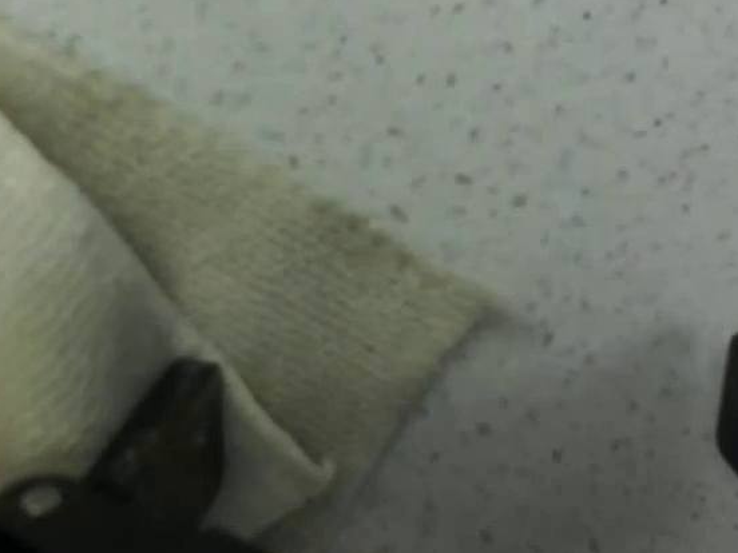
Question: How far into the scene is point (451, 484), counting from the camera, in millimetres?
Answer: around 172 millimetres

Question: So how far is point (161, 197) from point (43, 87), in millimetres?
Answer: around 23 millimetres

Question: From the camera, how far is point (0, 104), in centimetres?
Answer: around 13.2 centimetres

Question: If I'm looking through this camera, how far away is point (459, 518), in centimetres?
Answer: around 17.5 centimetres

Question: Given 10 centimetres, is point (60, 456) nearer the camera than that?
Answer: no

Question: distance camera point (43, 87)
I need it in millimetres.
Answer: around 133 millimetres

